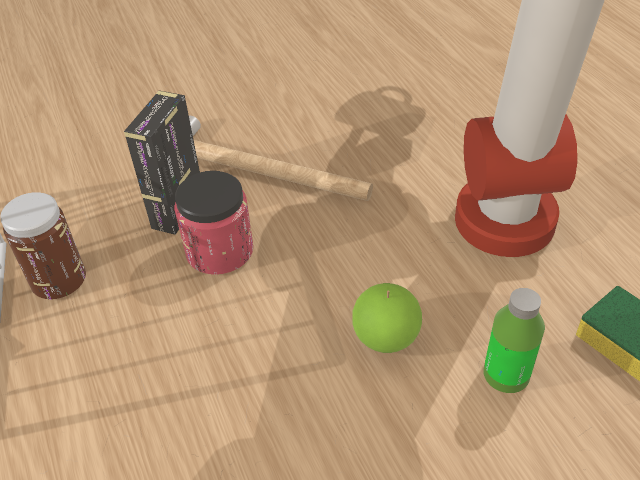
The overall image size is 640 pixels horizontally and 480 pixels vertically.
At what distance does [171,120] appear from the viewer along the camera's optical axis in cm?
92.0

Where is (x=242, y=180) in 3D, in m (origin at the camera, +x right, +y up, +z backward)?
(-0.111, 0.086, -1.074)

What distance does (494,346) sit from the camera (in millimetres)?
780

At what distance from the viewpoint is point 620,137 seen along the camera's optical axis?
111.1cm

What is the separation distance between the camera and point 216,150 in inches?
42.69

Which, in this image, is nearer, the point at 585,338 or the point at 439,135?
the point at 585,338

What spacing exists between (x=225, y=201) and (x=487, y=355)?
0.35 m

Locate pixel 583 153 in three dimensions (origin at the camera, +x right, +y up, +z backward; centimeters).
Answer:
(38.4, 12.6, -108.9)

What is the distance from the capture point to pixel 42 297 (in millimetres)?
924

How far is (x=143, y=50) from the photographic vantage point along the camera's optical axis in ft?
4.35

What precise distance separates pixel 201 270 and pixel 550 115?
45.5 cm

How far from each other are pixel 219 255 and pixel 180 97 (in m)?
0.20

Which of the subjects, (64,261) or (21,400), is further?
(64,261)

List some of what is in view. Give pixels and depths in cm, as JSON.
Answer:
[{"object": "box", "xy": [162, 156], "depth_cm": 91.9}]

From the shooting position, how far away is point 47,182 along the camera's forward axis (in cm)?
108.6

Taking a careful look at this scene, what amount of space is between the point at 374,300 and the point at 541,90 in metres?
0.28

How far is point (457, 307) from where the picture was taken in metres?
0.90

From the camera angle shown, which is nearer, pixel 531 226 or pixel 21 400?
pixel 21 400
